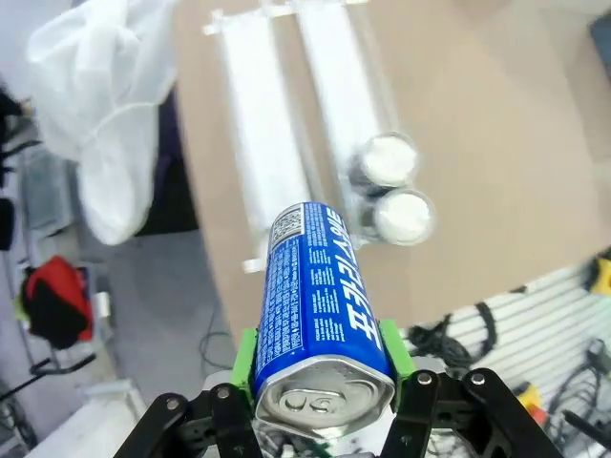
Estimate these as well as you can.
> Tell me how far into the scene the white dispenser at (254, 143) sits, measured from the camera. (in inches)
The depth is 17.9 inches.
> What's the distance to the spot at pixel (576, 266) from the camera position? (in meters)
That's 0.600 meters.
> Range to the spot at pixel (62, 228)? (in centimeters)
It's 135.3 centimeters away.
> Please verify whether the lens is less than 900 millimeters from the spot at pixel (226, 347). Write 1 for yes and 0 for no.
0
